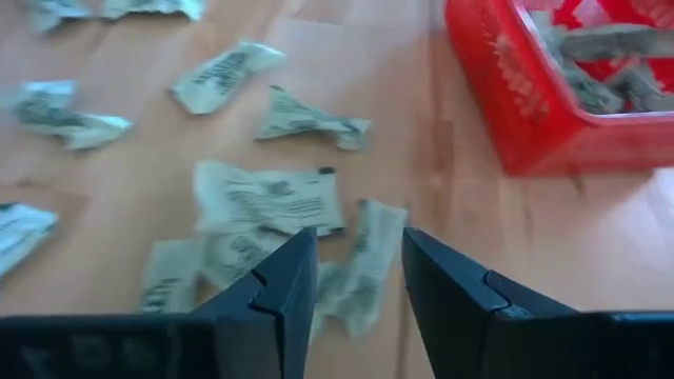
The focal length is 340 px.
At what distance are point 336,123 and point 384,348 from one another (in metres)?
0.093

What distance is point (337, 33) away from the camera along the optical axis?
20.8 centimetres

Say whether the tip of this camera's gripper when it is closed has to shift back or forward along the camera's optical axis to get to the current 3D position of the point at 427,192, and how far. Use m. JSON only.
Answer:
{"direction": "forward", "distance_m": 0.047}

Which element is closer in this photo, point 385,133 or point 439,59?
point 385,133

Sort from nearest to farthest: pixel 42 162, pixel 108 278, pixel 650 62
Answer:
1. pixel 108 278
2. pixel 42 162
3. pixel 650 62

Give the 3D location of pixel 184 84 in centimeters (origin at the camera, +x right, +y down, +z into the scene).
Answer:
(-7.5, -5.2, 17.1)

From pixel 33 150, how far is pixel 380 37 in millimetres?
188

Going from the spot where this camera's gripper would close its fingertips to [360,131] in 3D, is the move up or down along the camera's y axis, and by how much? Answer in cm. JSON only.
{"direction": "up", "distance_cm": 4.4}

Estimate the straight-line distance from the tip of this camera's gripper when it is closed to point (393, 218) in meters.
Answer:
0.036

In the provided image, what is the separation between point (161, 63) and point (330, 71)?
91mm

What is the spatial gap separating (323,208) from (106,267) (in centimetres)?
8.5

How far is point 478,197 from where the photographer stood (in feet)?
0.517

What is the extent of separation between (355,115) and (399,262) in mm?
79

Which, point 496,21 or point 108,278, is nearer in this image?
point 108,278

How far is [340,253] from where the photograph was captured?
0.139 meters

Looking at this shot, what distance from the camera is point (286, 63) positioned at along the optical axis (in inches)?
7.51

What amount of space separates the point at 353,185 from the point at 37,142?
14.3cm

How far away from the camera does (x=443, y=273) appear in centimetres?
7.7

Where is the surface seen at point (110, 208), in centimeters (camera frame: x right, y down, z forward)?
(-9.2, 0.9, 13.9)

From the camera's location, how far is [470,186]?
0.160 metres

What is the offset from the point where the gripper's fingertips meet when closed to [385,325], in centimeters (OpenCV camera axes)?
(0.8, 3.2, 1.7)

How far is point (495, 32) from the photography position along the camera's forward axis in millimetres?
154

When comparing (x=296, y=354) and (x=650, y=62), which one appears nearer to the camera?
(x=296, y=354)

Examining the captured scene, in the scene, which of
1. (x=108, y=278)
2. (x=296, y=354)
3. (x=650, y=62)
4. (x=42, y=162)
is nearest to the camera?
(x=296, y=354)

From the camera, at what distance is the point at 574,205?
0.524ft

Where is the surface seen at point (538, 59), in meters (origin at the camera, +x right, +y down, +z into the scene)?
(0.076, -0.048, 0.126)

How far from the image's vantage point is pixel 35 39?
18.4cm
